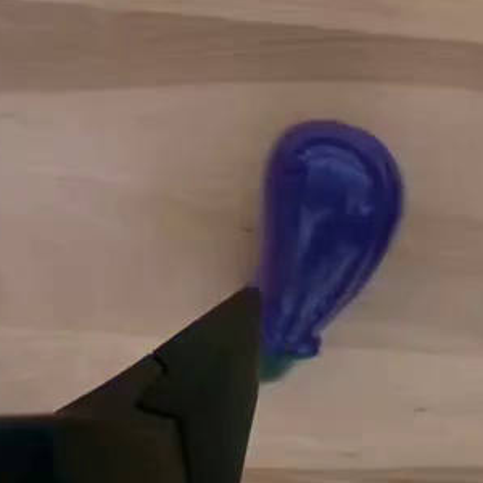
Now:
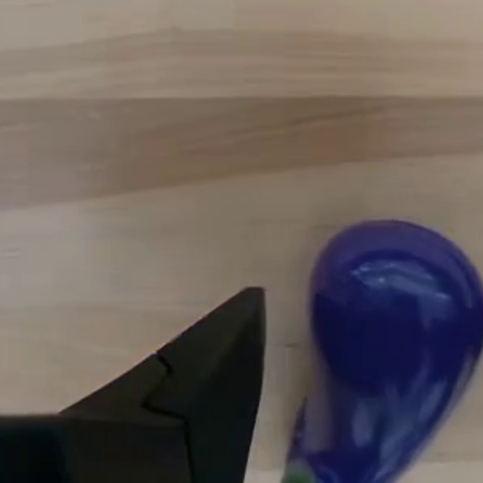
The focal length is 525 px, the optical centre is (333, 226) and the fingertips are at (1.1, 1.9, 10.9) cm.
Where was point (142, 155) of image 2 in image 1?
[142, 58]
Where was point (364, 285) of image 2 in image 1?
[310, 179]
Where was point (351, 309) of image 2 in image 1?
[296, 198]
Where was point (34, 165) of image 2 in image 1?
[54, 57]
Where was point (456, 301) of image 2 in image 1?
[378, 193]
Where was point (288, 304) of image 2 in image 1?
[245, 194]
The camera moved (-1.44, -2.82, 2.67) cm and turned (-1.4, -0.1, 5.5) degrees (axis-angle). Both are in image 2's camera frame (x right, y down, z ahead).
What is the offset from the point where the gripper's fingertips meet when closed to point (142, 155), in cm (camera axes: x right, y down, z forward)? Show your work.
Match in image 1: (142, 58)
Lens distortion: small
Without the rotation = (142, 58) rotated by (1.4, 0.1, -5.5) degrees = (126, 63)
Disparity in y = 63 − 155 = -92 px
Pixels from centre = 63 − 226 = -163 px
Depth = (focal length × move down − pixels from centre × move ahead) ÷ disparity = (525 × (-2.82) − (-163) × 2.67) ÷ (-92) = (-1480.5 − (-435.21)) ÷ (-92) = -1045.29 ÷ (-92) = 11.4 cm
Right of the camera = (x − centre x) × depth ÷ focal length = (142 − 333) × 11.4 ÷ 525 = -4.1 cm
Down from the camera = (y − centre y) × depth ÷ focal length = (155 − 226) × 11.4 ÷ 525 = -1.5 cm
From the fingertips = (right, down, depth) − fingertips = (-4.1, -1.5, 11.4) − (1.1, 1.9, 10.9) = (-5.2, -3.4, 0.5) cm
Between the fingers? no
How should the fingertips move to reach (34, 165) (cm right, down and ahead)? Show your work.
Match in image 1: (54, 57)
Lens distortion: small
Without the rotation = (54, 57) rotated by (1.4, 0.1, -5.5) degrees = (37, 71)
Disparity in y = 71 − 165 = -94 px
Pixels from centre = 71 − 226 = -155 px
Depth = (focal length × move down − pixels from centre × move ahead) ÷ disparity = (525 × (-2.82) − (-155) × 2.67) ÷ (-94) = (-1480.5 − (-413.85)) ÷ (-94) = -1066.65 ÷ (-94) = 11.3 cm
Right of the camera = (x − centre x) × depth ÷ focal length = (34 − 333) × 11.3 ÷ 525 = -6.4 cm
Down from the camera = (y − centre y) × depth ÷ focal length = (165 − 226) × 11.3 ÷ 525 = -1.3 cm
From the fingertips = (right, down, depth) − fingertips = (-6.4, -1.3, 11.3) − (1.1, 1.9, 10.9) = (-7.5, -3.2, 0.4) cm
Between the fingers? no
